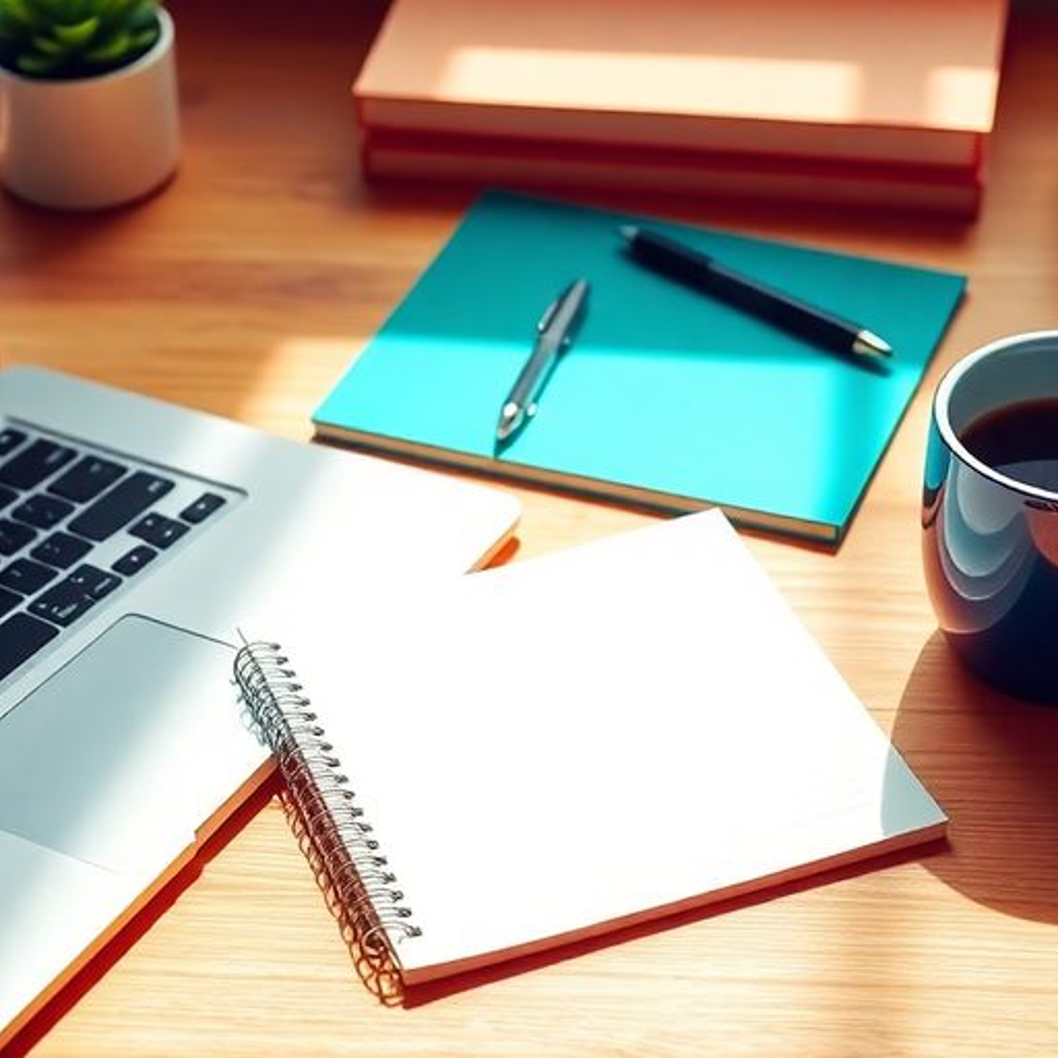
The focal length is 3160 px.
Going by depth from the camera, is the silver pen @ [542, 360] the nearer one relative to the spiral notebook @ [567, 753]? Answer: No.
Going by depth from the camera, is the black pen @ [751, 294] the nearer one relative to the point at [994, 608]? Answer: No.
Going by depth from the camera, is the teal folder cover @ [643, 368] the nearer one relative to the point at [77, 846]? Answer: No.
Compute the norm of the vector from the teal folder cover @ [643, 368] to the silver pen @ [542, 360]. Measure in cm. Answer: Approximately 3.5cm.
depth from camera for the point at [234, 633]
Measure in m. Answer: Roughly 0.985m from the viewpoint.
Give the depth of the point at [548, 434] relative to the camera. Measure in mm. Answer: Its depth is about 1062mm.
